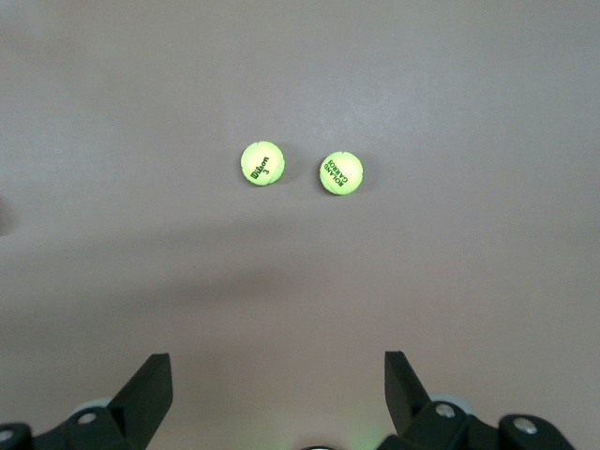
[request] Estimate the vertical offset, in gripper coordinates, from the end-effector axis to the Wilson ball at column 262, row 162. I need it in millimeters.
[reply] 111 millimeters up.
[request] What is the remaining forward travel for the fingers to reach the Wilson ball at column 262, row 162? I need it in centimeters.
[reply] 40.1 centimeters.
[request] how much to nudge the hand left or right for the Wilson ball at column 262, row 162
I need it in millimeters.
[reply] 45 millimeters left.
